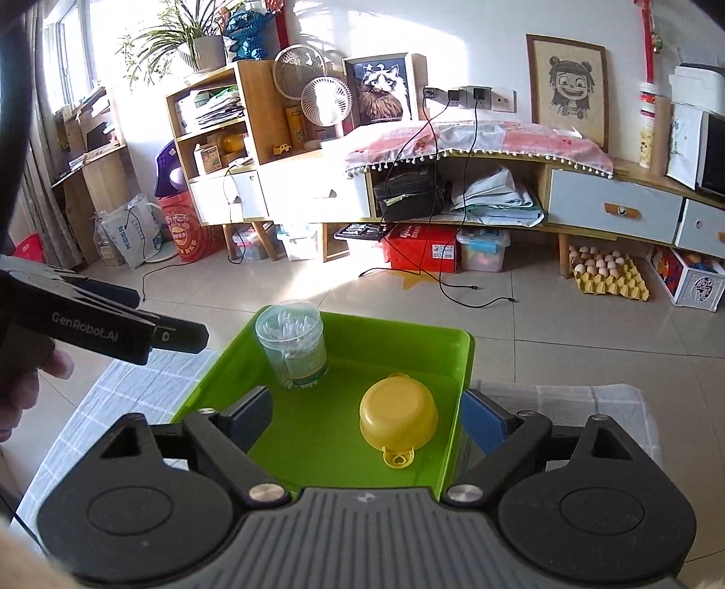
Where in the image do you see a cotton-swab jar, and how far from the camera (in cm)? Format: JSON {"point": [297, 347], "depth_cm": 33.4}
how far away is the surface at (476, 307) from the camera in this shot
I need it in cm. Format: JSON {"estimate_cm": 94.6}
